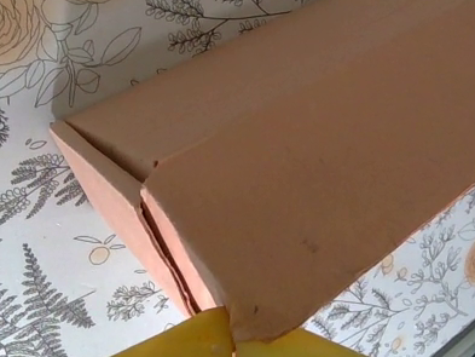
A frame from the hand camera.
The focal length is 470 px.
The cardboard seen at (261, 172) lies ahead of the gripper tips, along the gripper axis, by 0.024 m.
